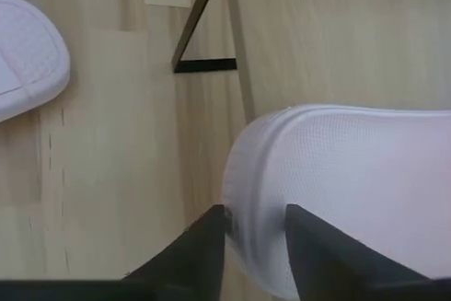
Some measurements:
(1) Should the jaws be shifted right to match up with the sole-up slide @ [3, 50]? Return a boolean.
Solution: false
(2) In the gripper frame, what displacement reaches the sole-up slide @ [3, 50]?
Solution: left: 16.2 cm, up: 5.6 cm, forward: 11.3 cm
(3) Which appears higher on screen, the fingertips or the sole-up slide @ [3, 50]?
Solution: the sole-up slide @ [3, 50]
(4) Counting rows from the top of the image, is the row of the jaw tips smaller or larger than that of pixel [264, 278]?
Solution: smaller
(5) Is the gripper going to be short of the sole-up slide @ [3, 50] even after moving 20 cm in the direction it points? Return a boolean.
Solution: false
